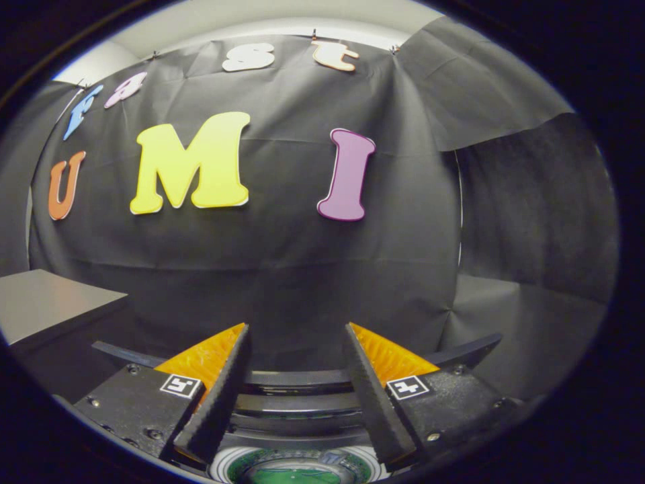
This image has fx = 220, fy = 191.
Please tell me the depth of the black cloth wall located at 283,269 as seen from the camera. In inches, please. Close to 23.2in.
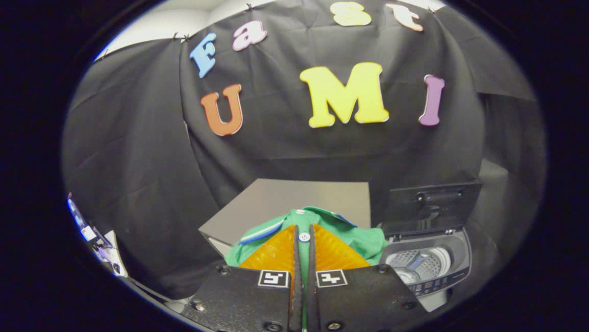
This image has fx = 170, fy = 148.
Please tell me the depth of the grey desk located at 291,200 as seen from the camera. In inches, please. Close to 17.2in.
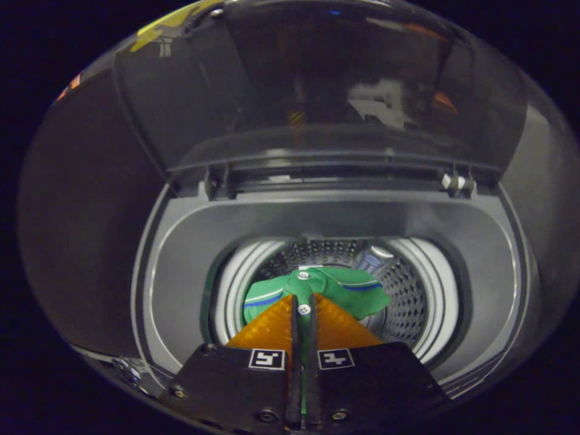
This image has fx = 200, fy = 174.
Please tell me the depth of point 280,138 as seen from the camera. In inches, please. Close to 6.4in.
